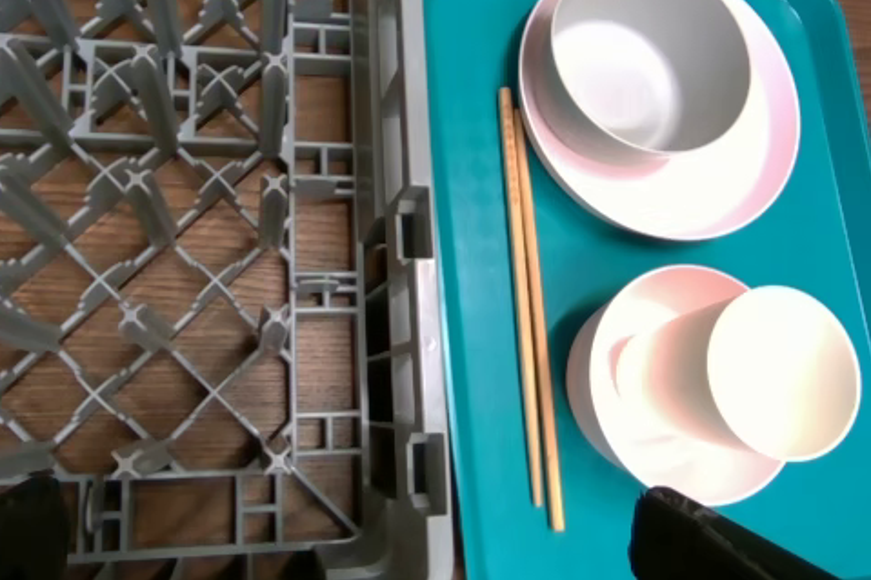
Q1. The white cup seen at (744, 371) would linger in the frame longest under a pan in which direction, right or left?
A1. right

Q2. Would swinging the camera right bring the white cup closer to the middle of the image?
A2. yes

